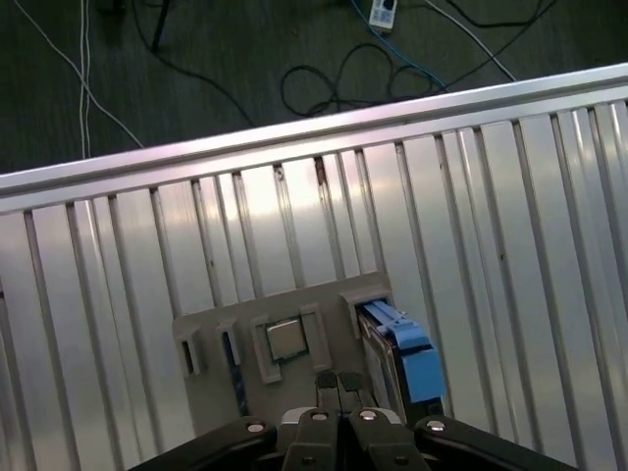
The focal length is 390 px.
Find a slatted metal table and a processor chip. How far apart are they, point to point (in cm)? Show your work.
Slatted metal table: pixel (471, 226), depth ≈ 38.1 cm
Processor chip: pixel (287, 339), depth ≈ 35.4 cm
Difference across the image ≈ 20.7 cm
Depth difference = 38.1 - 35.4 = 2.7 cm
Total distance = sqrt(difference across the image^2 + depth difference^2) = sqrt(20.7^2 + 2.7^2) = 20.9 cm
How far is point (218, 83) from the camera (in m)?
1.20
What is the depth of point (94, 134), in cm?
118.9
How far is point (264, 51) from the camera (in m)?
1.21
